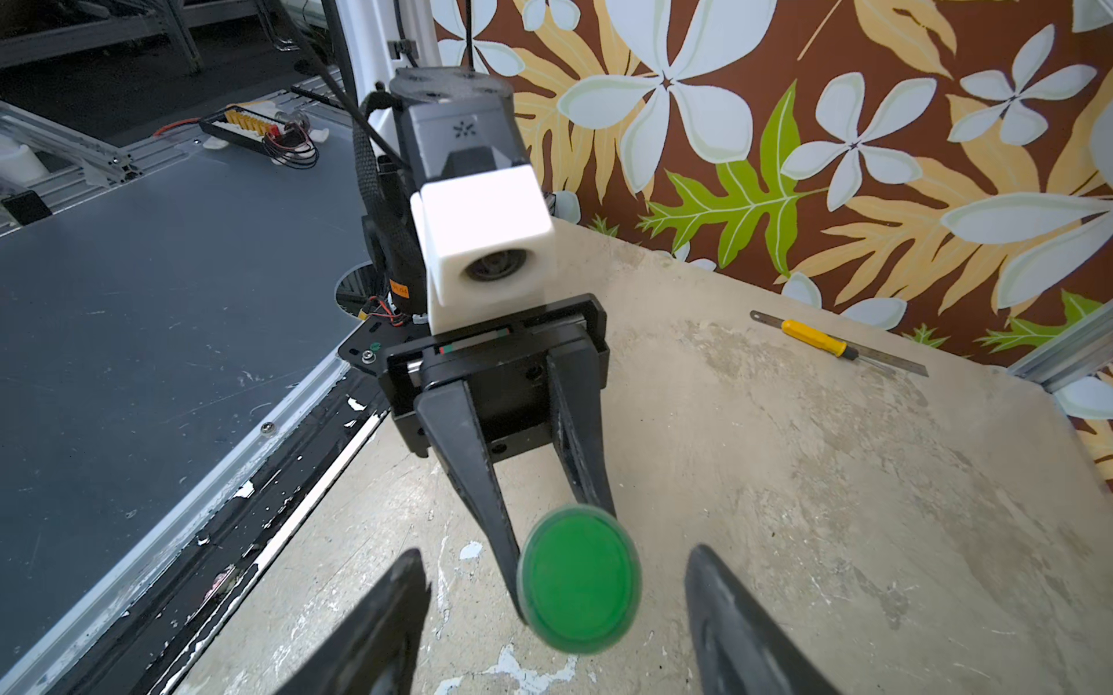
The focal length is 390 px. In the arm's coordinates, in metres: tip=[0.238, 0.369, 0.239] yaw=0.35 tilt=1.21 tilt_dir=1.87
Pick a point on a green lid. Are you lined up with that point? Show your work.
Green lid: at (577, 566)
Spot straight below the gripper: (550, 580)
Gap right in the picture ≈ 0.007 m
Gap up in the picture ≈ 0.003 m
Picture right, in the arm's axes = (cos(yaw), sin(yaw)) = (cos(0.35), sin(0.35)) = (0.939, 0.343)
Picture up, in the arm's axes = (-sin(yaw), cos(yaw)) = (-0.343, 0.939)
Move = gap right × picture right + gap up × picture up = 0.007 × (0.939, 0.343) + 0.003 × (-0.343, 0.939) = (0.006, 0.005) m
Goal = tip + move = (0.238, 0.369) + (0.006, 0.005) = (0.244, 0.374) m
Length of the move = √(0.006² + 0.005²) = 0.008 m
Lined up (within 0.02 m)? 0.008 < 0.02, so yes
